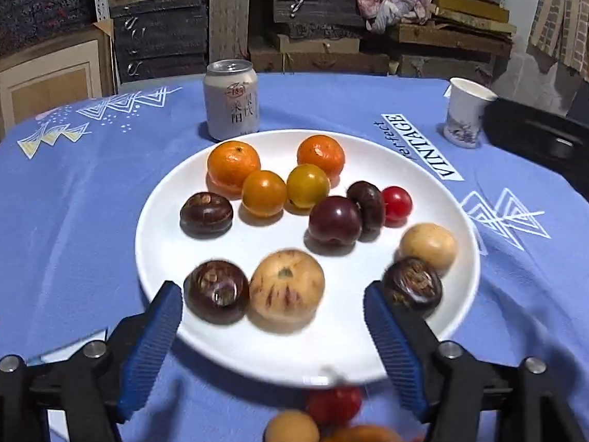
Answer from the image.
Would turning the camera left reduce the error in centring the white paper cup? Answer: No
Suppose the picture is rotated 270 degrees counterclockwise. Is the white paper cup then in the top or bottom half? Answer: Bottom
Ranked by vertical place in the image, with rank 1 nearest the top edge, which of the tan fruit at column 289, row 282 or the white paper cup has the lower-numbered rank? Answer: The white paper cup
